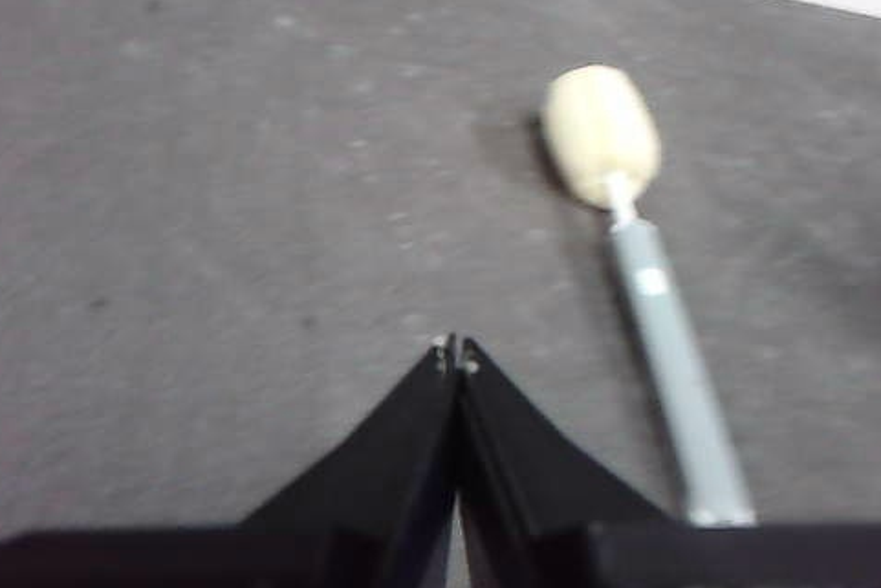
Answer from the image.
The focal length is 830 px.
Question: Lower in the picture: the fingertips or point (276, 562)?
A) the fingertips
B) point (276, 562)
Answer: B) point (276, 562)

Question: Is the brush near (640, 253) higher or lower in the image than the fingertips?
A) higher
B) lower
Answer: A) higher

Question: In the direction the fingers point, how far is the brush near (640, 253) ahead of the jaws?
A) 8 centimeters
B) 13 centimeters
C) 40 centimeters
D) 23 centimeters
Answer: D) 23 centimeters

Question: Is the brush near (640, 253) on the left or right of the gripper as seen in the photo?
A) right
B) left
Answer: A) right

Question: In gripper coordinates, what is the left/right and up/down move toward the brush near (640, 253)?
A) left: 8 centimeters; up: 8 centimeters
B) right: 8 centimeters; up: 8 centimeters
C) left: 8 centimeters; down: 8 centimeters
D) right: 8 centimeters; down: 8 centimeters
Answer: D) right: 8 centimeters; down: 8 centimeters

